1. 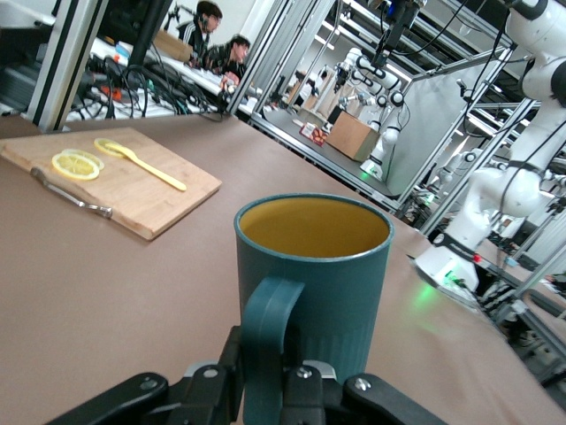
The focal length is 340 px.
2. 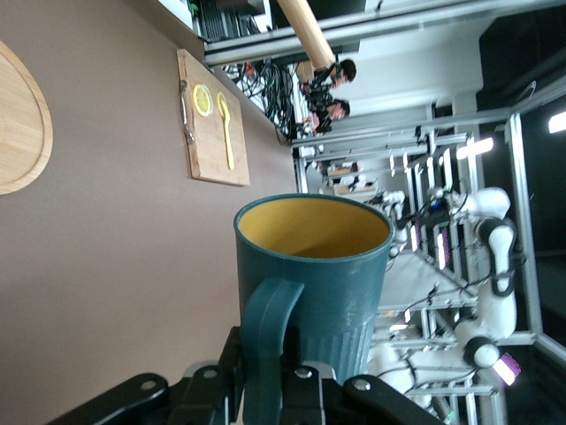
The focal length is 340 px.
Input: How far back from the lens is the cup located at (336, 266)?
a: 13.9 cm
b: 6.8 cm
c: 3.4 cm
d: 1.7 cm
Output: a: 13.9 cm
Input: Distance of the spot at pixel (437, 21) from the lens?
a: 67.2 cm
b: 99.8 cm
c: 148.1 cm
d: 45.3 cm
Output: a: 67.2 cm
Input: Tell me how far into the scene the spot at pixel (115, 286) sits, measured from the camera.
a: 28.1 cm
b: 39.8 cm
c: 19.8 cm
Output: b: 39.8 cm
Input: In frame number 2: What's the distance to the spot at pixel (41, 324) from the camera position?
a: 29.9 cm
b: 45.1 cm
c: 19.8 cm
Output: a: 29.9 cm
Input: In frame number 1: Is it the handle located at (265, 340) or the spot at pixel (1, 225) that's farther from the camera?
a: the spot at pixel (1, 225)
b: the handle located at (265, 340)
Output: a: the spot at pixel (1, 225)
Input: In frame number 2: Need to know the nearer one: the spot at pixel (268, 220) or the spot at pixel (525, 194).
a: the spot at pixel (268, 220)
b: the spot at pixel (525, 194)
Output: a: the spot at pixel (268, 220)
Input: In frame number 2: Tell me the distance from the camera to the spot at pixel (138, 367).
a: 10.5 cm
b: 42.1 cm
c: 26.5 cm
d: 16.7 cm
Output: b: 42.1 cm
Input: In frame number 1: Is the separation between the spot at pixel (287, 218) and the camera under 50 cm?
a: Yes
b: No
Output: a: Yes
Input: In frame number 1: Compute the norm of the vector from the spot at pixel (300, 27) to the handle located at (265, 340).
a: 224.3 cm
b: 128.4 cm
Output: a: 224.3 cm
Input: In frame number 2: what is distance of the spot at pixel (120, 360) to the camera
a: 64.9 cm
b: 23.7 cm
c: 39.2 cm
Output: c: 39.2 cm
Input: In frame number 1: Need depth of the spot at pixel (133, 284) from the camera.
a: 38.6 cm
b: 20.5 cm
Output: a: 38.6 cm
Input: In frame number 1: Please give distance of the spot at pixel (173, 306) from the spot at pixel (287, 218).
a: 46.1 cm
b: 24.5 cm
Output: b: 24.5 cm
